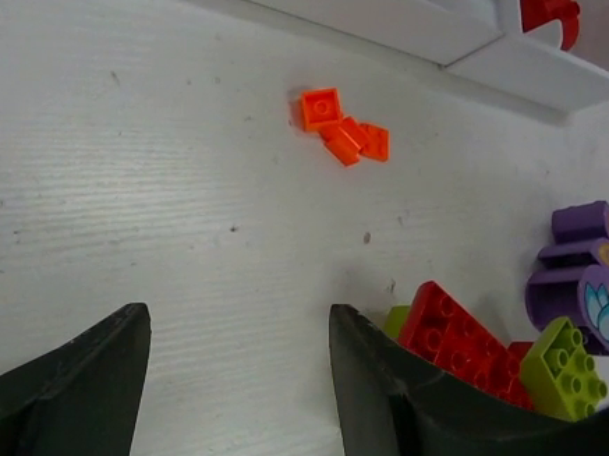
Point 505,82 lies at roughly 324 millimeters from the camera.
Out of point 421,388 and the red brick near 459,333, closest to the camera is point 421,388.
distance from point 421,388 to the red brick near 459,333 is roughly 148 millimeters
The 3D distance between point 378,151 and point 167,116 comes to 106 millimeters.
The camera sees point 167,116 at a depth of 211 millimeters.
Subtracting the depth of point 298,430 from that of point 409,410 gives -144 millimeters.
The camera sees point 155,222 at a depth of 201 millimeters.
